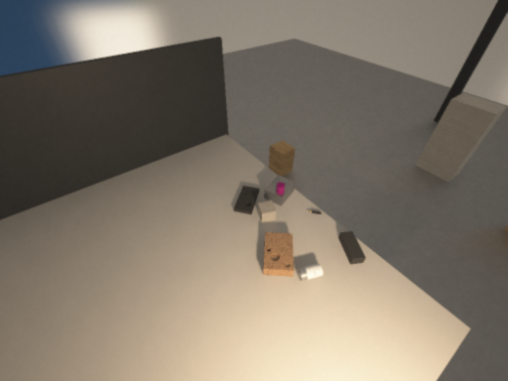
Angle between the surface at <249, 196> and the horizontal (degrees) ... 0
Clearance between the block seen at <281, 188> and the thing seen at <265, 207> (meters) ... 0.034
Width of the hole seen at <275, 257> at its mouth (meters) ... 0.026
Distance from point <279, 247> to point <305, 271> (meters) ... 0.097
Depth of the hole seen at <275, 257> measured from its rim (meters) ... 0.008
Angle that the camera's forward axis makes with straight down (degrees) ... 46
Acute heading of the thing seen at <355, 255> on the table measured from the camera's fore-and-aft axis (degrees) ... 8
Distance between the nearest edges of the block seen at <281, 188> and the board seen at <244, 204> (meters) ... 0.023
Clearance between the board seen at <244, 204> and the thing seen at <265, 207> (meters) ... 0.018
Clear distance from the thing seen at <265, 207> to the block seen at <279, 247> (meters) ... 0.059
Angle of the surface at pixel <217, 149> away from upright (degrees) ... 90
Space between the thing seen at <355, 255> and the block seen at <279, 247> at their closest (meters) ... 0.146
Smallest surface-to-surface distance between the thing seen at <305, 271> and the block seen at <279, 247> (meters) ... 0.010
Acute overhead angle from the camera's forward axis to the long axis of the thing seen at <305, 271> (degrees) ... 75
